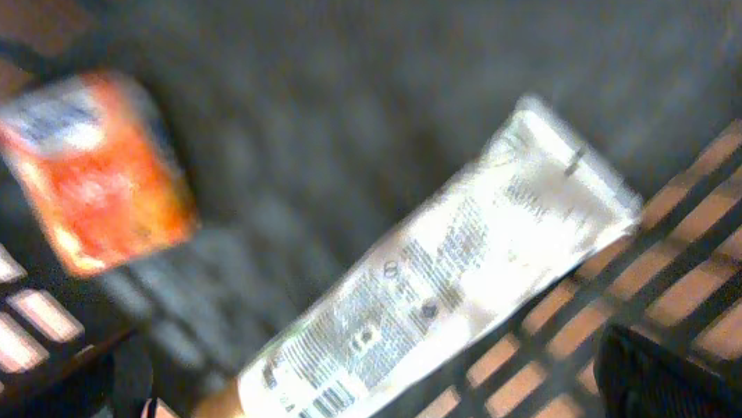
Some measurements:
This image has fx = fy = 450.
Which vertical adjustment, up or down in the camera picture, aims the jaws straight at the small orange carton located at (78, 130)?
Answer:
up
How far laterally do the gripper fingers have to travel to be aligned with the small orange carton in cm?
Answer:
left: 12.1
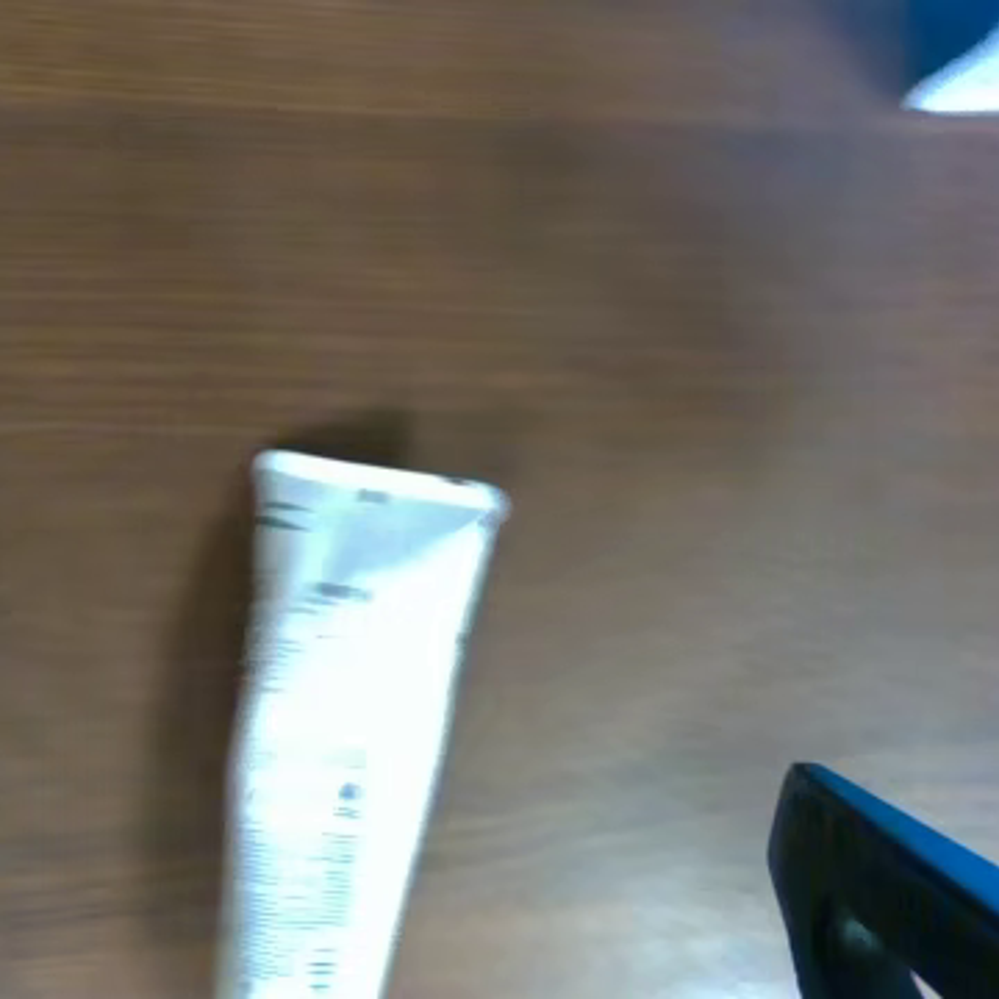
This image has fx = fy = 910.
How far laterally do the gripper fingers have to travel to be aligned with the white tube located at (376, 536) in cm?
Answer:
right: 0.3
